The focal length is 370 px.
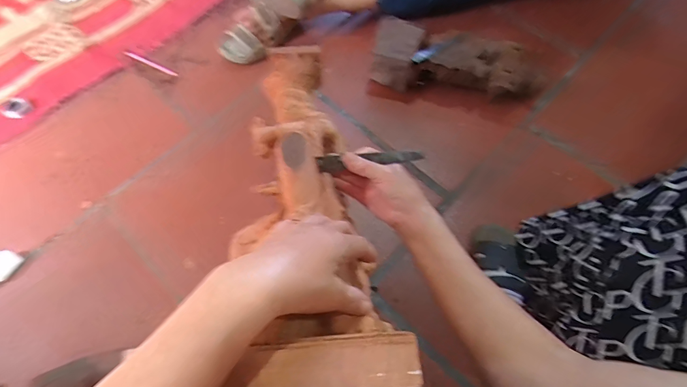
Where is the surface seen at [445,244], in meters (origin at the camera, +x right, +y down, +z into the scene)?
(0.117, 0.059, 0.421)

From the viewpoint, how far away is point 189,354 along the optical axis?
206mm

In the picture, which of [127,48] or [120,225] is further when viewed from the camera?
[127,48]

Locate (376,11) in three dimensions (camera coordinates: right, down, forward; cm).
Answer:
(8.0, -43.9, 89.1)

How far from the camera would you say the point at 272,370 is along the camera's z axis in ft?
0.833

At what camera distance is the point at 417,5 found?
3.122 feet

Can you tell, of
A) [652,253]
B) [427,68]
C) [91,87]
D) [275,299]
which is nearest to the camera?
[275,299]

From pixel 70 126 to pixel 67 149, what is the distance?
6.0 cm

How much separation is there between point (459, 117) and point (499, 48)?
0.165 metres

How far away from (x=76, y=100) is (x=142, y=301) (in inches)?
21.02

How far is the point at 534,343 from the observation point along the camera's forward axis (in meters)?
0.361

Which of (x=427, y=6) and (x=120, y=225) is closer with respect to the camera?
(x=120, y=225)

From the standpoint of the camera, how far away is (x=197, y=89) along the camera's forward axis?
84.1 centimetres

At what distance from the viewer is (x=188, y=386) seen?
20.1cm

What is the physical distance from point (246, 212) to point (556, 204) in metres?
0.641

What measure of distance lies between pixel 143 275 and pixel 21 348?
0.747ft

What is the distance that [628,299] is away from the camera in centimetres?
31.3

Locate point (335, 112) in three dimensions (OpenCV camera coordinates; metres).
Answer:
(-0.018, -0.192, 0.872)

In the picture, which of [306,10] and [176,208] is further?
[306,10]

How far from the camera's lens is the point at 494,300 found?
386 millimetres

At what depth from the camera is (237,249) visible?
49.6cm

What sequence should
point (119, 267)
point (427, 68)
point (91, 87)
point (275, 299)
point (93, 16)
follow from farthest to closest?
point (93, 16), point (91, 87), point (427, 68), point (119, 267), point (275, 299)

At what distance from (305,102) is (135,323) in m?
0.506
